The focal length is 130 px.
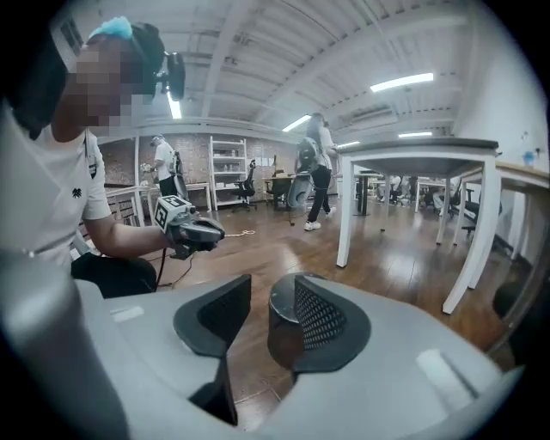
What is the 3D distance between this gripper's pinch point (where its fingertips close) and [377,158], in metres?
0.73

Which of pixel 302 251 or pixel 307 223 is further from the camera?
pixel 307 223

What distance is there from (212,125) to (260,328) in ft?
16.06

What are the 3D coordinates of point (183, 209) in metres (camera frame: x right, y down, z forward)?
(-0.240, -0.017, 0.296)

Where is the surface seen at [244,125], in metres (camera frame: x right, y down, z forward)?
(-1.049, -3.038, 3.795)

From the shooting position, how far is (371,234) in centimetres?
129.2

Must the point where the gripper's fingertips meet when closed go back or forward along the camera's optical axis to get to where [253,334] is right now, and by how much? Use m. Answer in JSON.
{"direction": "forward", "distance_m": 0.288}

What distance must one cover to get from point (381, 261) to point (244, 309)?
1097mm

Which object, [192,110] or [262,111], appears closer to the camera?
[192,110]

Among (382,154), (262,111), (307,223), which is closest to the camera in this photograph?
(382,154)

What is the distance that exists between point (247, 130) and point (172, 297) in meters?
5.11

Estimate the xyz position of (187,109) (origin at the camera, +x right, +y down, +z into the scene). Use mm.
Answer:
(-2430, -2944, 2556)

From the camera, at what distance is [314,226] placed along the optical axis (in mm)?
1633

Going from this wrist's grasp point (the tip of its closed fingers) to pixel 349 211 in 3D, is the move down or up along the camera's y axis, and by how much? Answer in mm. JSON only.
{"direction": "up", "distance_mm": 76}

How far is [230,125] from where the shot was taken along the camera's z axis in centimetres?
364.4

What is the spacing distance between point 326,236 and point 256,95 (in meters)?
3.88

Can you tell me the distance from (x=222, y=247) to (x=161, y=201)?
1.02 meters

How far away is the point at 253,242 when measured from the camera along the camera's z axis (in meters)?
1.29

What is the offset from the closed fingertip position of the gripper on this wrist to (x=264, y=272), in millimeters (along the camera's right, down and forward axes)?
(-67, 319, 695)

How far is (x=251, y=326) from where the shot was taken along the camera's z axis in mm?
434

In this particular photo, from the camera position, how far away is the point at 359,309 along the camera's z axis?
1.78 inches

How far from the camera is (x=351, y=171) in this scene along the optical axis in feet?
2.13

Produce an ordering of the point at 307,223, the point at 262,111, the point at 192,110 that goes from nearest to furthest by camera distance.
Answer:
the point at 307,223, the point at 192,110, the point at 262,111

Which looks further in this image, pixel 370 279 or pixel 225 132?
pixel 225 132

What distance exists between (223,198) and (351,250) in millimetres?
3449

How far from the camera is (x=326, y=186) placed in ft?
4.87

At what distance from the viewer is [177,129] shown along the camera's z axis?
2883 millimetres
